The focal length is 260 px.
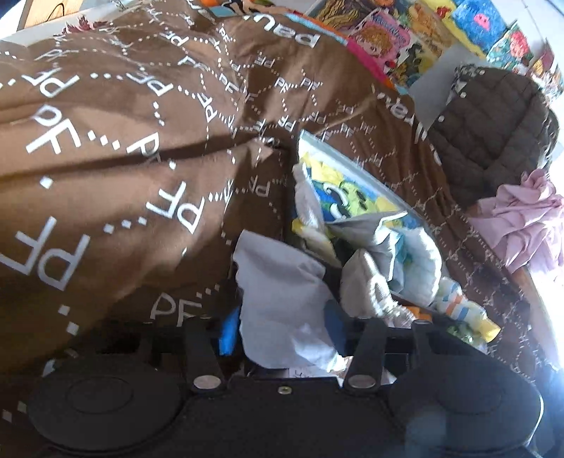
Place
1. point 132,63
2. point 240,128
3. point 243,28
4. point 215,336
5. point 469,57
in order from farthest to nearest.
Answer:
point 469,57
point 243,28
point 240,128
point 132,63
point 215,336

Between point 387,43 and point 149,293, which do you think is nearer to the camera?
point 149,293

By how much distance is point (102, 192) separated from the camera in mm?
94

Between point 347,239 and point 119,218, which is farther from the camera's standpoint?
point 347,239

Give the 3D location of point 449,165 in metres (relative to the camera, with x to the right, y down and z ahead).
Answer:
(0.542, -0.256, 0.720)

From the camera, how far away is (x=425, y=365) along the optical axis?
0.200 ft

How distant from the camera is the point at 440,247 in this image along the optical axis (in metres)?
0.527

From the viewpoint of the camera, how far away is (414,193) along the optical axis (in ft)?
1.901

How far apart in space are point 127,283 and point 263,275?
0.300ft

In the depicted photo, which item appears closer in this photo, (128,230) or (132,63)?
(128,230)

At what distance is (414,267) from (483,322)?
150 mm

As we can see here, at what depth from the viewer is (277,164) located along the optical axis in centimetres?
32.3

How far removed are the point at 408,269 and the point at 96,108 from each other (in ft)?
1.063

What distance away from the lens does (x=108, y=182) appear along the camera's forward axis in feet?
0.320

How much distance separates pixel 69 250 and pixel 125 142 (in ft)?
0.227

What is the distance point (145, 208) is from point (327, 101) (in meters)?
0.464

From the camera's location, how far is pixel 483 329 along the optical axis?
0.903 ft

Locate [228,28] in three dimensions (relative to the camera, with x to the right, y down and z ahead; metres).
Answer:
(-0.105, -0.396, 0.357)

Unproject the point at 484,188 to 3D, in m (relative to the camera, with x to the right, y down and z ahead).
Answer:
(0.623, -0.171, 0.638)

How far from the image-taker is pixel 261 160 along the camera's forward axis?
0.947 ft

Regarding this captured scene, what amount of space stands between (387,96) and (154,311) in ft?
2.262

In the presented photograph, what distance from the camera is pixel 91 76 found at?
104mm

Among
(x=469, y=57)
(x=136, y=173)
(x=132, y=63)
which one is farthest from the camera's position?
(x=469, y=57)
